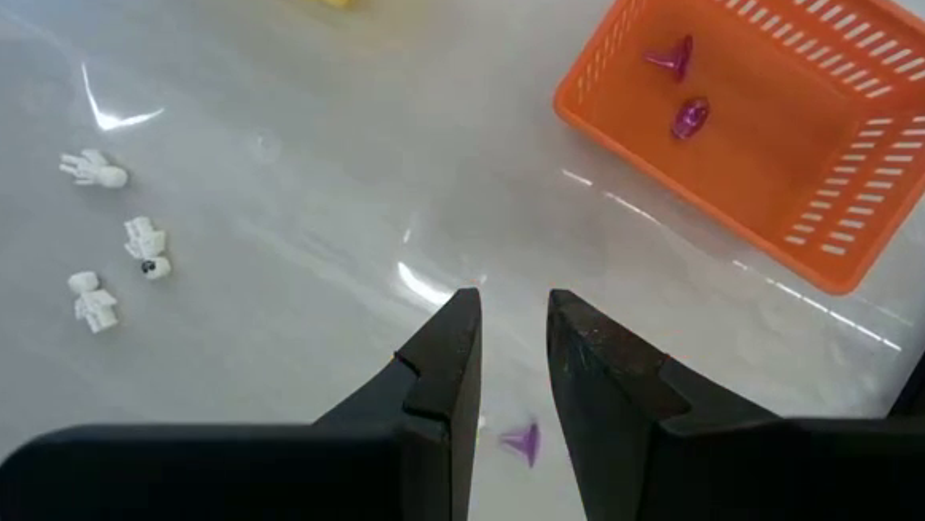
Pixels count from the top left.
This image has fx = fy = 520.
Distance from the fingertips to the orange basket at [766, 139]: 22.6 cm.
